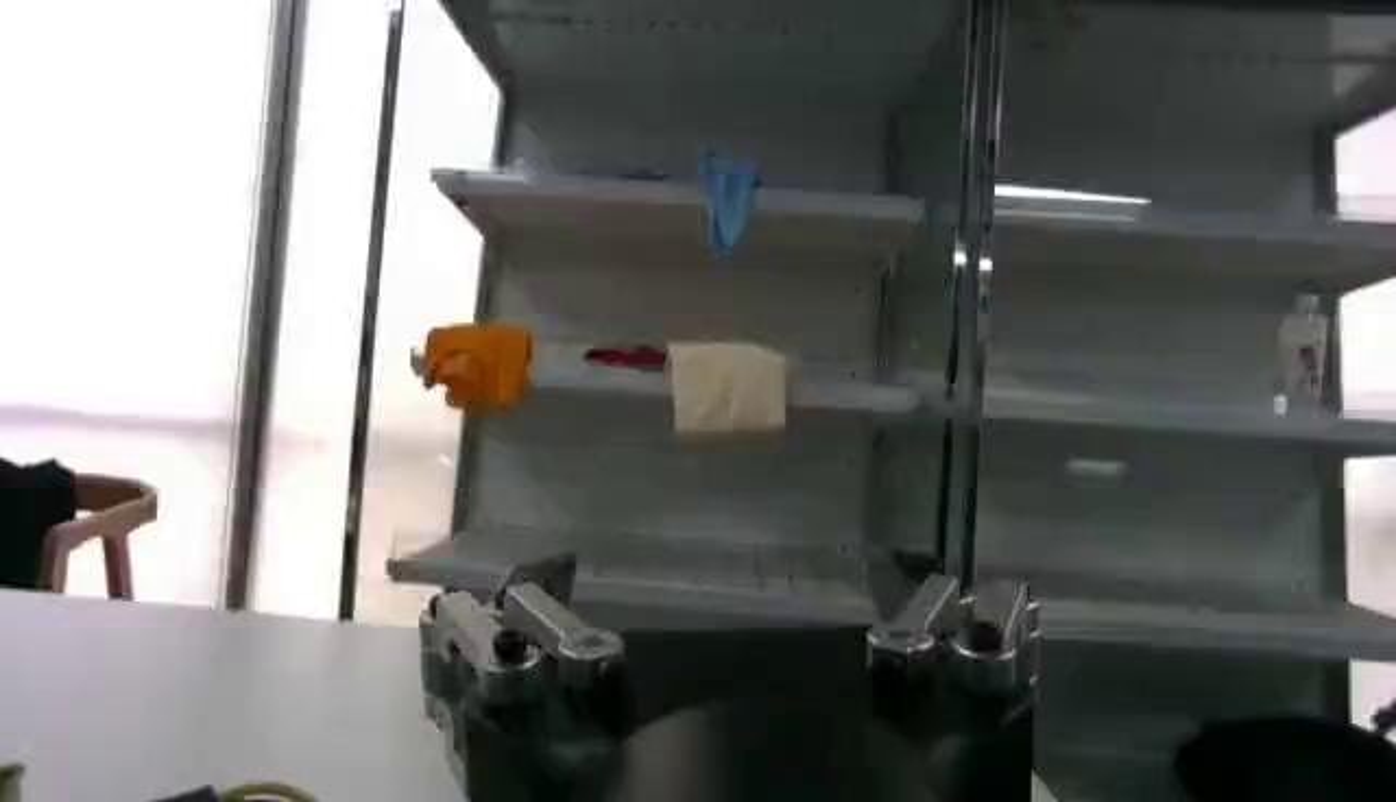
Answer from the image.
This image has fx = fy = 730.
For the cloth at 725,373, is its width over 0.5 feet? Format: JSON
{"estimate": true}
